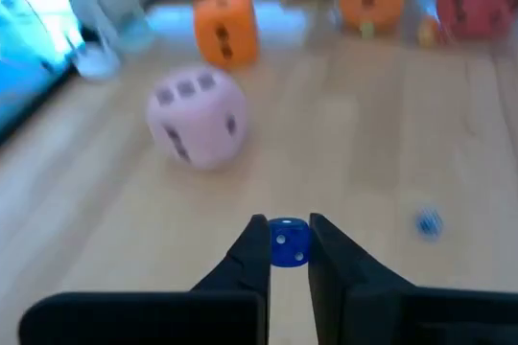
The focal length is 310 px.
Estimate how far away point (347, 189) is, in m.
0.296
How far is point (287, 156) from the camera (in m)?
0.336
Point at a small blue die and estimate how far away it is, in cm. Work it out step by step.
Position in the image: (288, 241)
Opposite edges: (289, 218), (289, 266)
Size in pixels = 266 − 218 = 48 px
Real size ≈ 1.5 cm
Distance = focal length × real size / size in pixels = 310 × 1.5 / 48 = 9.7 cm
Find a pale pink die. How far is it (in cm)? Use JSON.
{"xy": [197, 117], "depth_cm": 28.6}
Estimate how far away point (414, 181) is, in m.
0.290
